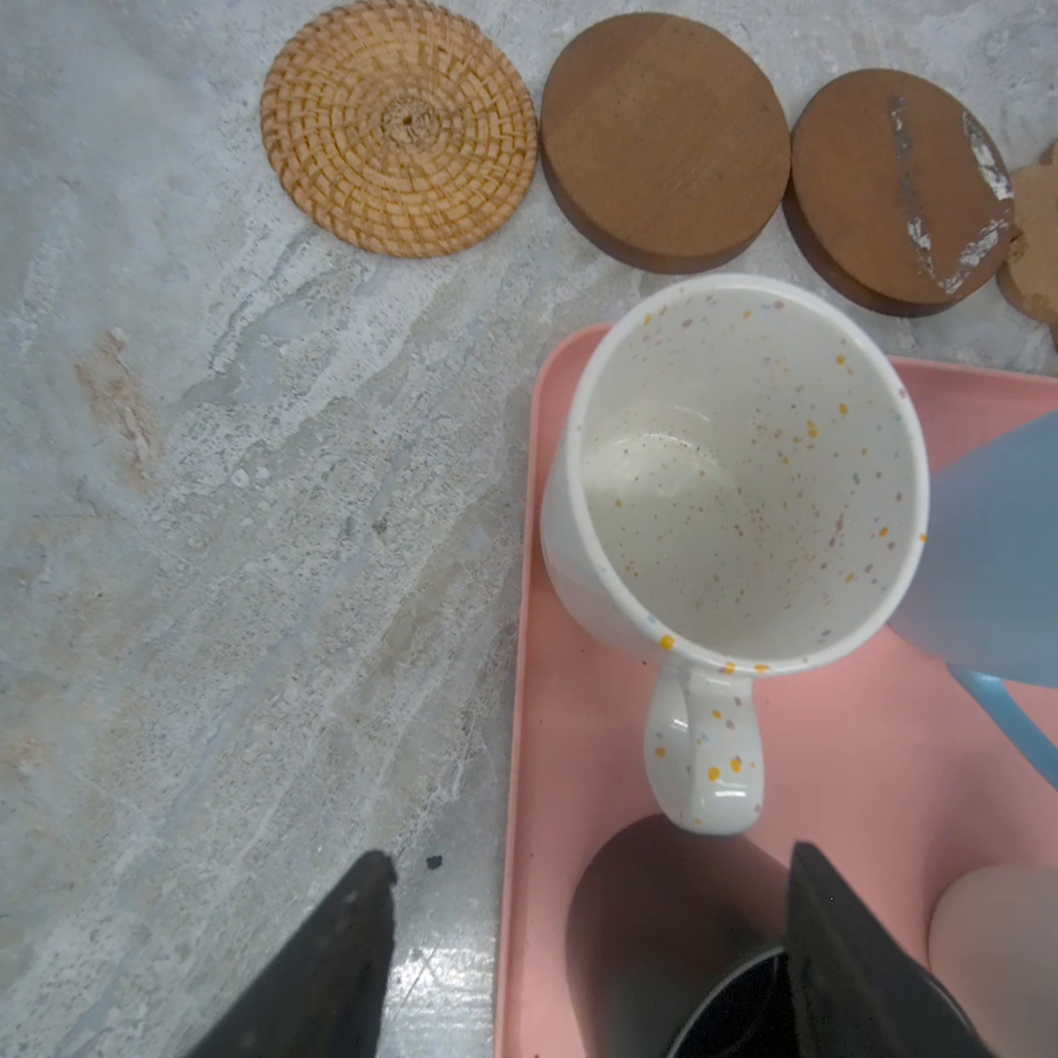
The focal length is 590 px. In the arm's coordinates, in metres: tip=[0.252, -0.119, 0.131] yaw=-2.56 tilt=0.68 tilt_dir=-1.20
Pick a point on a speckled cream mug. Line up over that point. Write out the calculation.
Speckled cream mug: pixel (737, 487)
Spot straight below the gripper: (528, 760)
Error right in the picture ≈ 0.078 m
Error up in the picture ≈ 0.093 m
Picture right, in the arm's axes = (cos(yaw), sin(yaw)) = (cos(-2.56), sin(-2.56)) = (-0.836, -0.549)
Picture up, in the arm's axes = (-sin(yaw), cos(yaw)) = (0.549, -0.836)
Move = error right × picture right + error up × picture up = 0.078 × (-0.836, -0.549) + 0.093 × (0.549, -0.836) = (-0.014, -0.121) m
New position = tip + move = (0.252, -0.119) + (-0.014, -0.121) = (0.238, -0.240) m
Distance to move = √((-0.014)² + (-0.121)²) = 0.122 m
Lined up already (within 0.02 m)? 0.122 ≥ 0.02, so no
